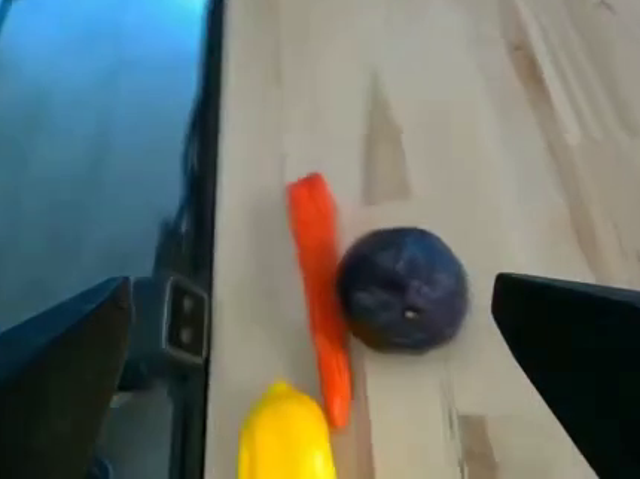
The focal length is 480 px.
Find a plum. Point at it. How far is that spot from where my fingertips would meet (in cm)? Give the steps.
Where the fingertips would meet: at (319, 294), depth ≈ 10.9 cm
Plum: at (404, 289), depth ≈ 22.3 cm
Ahead = object depth - fingertip depth = 22.3 - 10.9 = 11.4 cm
Right of the fingertips ≈ 5.0 cm
Down from the fingertips ≈ 1.7 cm
Total distance = √(ahead² + right² + down²) = √(11.4² + 5.0² + 1.7²) = 12.6 cm
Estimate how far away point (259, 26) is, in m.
0.421
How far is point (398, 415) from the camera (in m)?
0.250
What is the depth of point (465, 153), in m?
0.306
